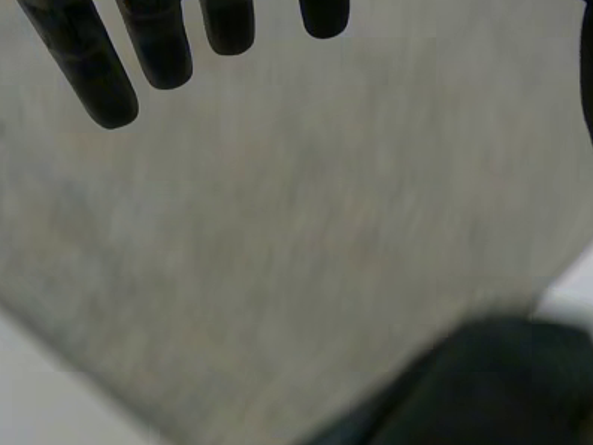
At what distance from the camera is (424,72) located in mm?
542

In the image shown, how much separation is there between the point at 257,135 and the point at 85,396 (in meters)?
0.28

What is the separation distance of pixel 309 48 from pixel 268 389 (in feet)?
1.05

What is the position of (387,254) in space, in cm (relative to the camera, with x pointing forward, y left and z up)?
(55.5, -8.8, -3.1)

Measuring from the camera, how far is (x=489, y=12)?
0.54 meters

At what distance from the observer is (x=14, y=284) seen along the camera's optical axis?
1.781 feet

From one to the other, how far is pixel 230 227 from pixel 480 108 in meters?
0.26

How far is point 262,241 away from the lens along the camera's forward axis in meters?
0.55

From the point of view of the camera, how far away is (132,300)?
0.55 meters

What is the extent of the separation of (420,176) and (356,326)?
155 mm

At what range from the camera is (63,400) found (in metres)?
0.50

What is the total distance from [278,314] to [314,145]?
0.530ft

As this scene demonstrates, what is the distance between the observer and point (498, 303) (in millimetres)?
563

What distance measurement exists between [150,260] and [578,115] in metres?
0.43

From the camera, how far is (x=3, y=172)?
0.53 m

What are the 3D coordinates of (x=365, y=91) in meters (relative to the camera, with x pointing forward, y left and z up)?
(0.541, -0.064, 0.119)

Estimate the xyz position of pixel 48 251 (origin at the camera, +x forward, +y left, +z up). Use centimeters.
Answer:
(54.2, 22.1, -2.7)

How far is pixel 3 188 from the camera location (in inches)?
21.08
